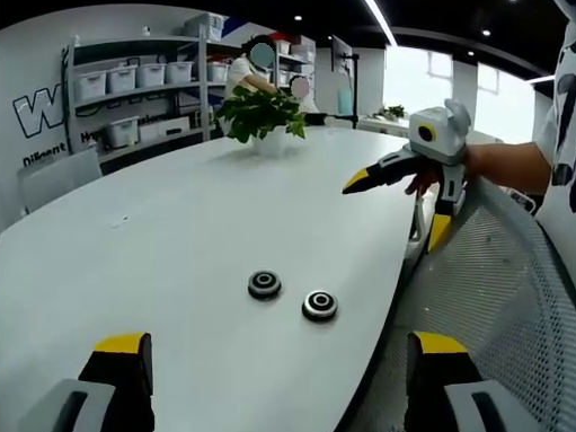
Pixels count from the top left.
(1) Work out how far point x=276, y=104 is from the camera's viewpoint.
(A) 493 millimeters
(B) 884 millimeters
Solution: B
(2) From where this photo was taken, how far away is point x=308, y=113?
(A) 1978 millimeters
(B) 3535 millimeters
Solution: A
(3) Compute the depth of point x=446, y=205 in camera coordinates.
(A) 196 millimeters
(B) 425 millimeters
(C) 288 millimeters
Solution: C
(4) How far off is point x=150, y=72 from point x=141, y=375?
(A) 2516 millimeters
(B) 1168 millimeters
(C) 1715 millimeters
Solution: A
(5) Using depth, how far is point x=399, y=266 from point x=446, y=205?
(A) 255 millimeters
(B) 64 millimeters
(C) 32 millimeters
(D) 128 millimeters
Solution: D
